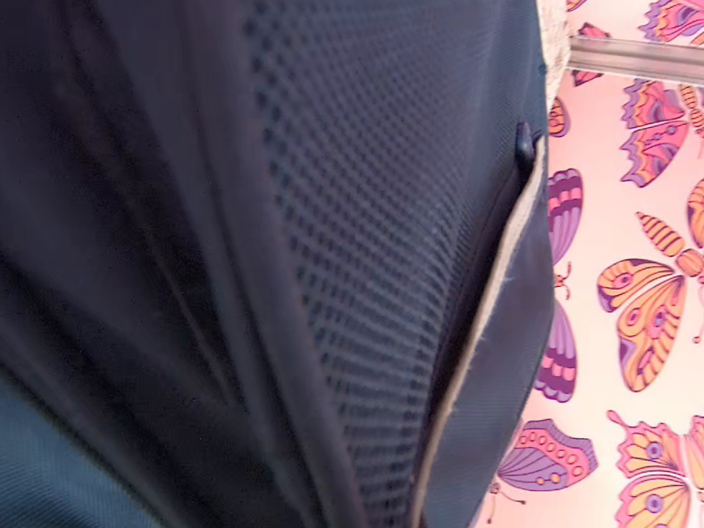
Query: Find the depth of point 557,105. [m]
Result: I'd say 0.708 metres.
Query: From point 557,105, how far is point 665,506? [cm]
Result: Around 55.0 centimetres, point to point.
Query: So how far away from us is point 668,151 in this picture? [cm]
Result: 62.0 centimetres from the camera.
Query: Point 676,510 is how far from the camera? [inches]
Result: 21.6 inches or so.
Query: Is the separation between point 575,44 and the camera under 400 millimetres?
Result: No.
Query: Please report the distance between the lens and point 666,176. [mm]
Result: It's 616 millimetres away.
